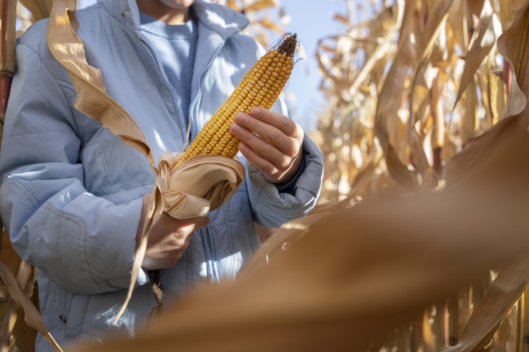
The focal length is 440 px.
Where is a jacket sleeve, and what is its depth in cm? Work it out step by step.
Position in the image: (285, 203)
Edges: (265, 227), (311, 140)
Size in pixels = sqrt((311 - 265)**2 + (227 - 140)**2) = 98 px
Physical size ~ 10.6 cm
Distance from the camera = focal length * physical size / size in pixels = 440 * 10.6 / 98 = 47.6 cm
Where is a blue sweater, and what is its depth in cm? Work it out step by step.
Position in the image: (174, 54)
Edges: (163, 21), (188, 122)
Size in pixels = sqrt((188 - 163)**2 + (122 - 21)**2) = 104 px
Physical size ~ 13.0 cm
Distance from the camera = focal length * physical size / size in pixels = 440 * 13.0 / 104 = 55.0 cm
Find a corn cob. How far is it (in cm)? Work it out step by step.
Position in the image: (246, 99)
Edges: (177, 164), (297, 40)
Size in pixels = sqrt((297 - 177)**2 + (164 - 40)**2) = 173 px
Physical size ~ 16.4 cm
Distance from the camera = focal length * physical size / size in pixels = 440 * 16.4 / 173 = 41.7 cm
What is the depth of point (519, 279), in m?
0.325
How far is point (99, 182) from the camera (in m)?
0.477
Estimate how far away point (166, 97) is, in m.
0.518
